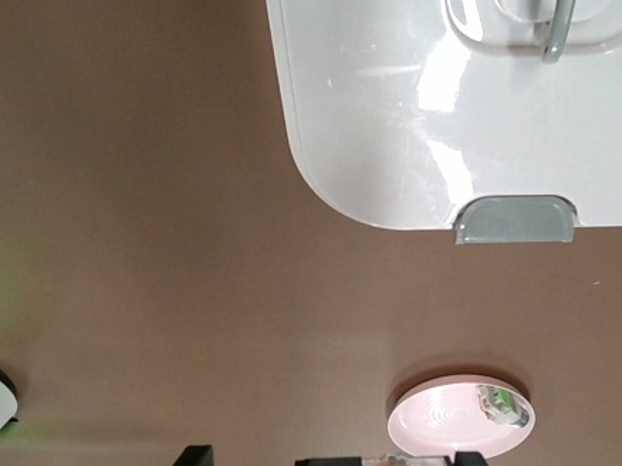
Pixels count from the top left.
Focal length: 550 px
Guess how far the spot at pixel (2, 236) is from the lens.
54.4 cm
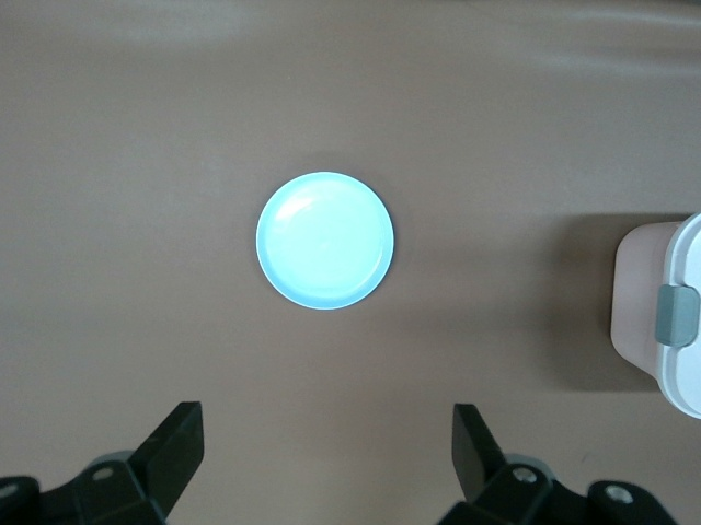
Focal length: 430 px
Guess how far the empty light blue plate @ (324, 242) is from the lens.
58.4 cm
